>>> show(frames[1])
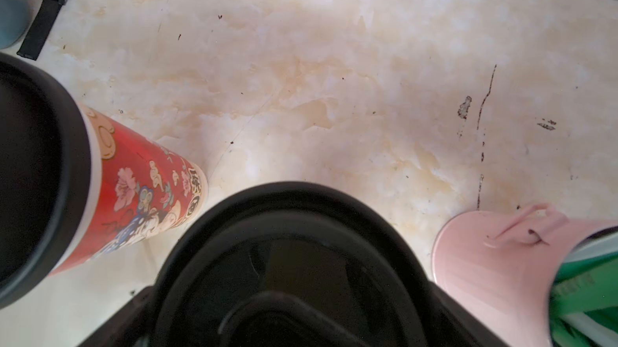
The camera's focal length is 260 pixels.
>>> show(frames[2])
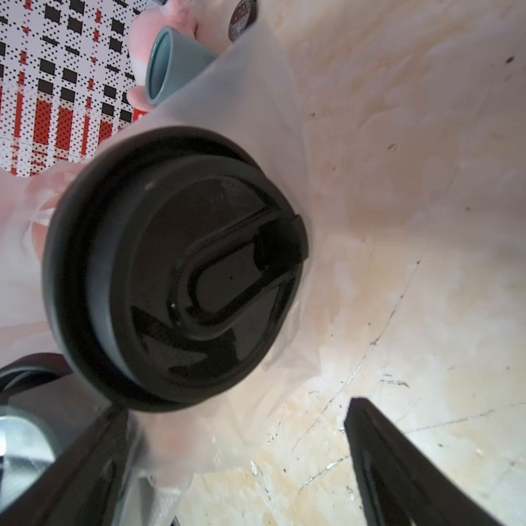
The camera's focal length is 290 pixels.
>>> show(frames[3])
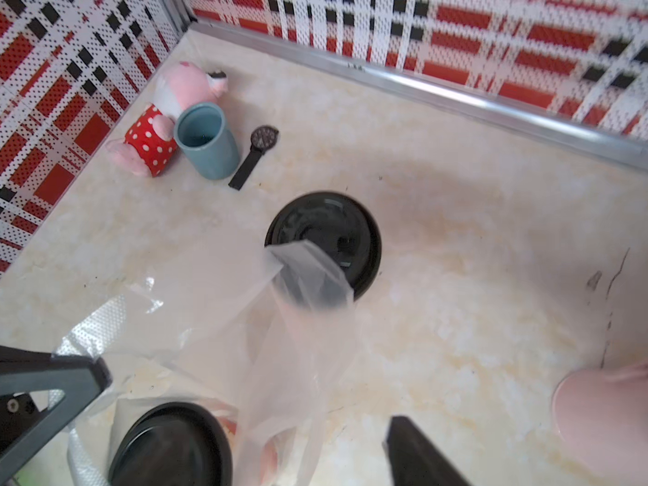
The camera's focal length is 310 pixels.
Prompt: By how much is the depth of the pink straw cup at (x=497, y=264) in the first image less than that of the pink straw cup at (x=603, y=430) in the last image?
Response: 0.091 metres

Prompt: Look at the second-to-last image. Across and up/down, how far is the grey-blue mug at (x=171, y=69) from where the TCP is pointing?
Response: left by 0.069 metres; up by 0.116 metres

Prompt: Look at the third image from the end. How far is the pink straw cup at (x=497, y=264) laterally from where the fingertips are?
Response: right by 0.129 metres

